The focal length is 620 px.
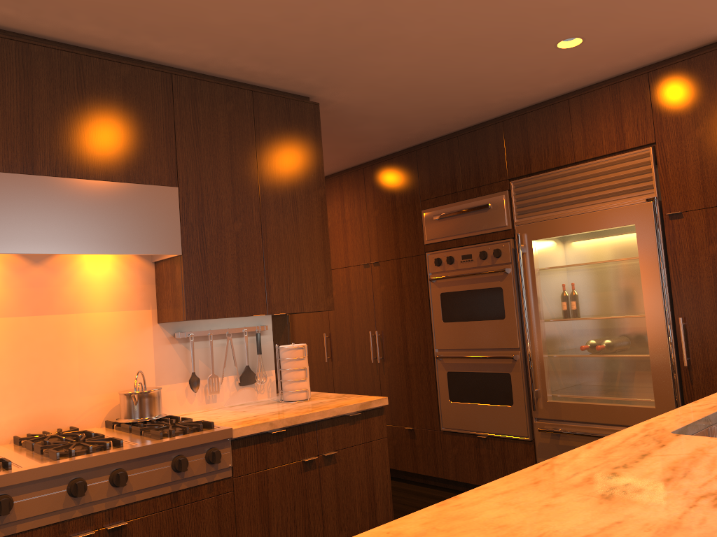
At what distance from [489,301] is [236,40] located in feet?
7.78

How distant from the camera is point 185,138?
2941 mm

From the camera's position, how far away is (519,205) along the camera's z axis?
4.03 metres

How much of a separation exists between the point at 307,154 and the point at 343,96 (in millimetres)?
428

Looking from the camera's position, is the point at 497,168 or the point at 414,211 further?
the point at 414,211

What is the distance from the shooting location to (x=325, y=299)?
3.40m

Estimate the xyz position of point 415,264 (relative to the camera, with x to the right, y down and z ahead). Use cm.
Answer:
(43, -3, 470)

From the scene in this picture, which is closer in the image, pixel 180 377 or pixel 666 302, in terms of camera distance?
pixel 180 377

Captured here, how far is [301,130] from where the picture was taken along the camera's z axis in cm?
341

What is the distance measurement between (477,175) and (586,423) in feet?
5.72

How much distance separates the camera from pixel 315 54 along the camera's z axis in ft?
9.73

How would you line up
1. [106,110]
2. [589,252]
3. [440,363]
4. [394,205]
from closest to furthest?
[106,110] < [589,252] < [440,363] < [394,205]

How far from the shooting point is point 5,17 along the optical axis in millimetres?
2407

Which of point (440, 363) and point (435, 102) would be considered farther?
point (440, 363)

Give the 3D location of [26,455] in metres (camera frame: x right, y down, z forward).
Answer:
(-1.23, 0.70, 2.31)

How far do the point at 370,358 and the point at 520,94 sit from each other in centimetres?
240

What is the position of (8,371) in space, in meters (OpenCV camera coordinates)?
(-1.47, 0.44, 2.62)

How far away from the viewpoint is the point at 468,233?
4317mm

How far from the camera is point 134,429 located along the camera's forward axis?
2.59 meters

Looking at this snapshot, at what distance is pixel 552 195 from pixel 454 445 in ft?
6.18

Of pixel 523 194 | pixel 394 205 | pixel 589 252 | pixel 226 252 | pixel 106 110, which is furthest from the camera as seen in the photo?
pixel 394 205

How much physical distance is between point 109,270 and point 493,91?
235cm

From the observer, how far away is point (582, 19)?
280 centimetres
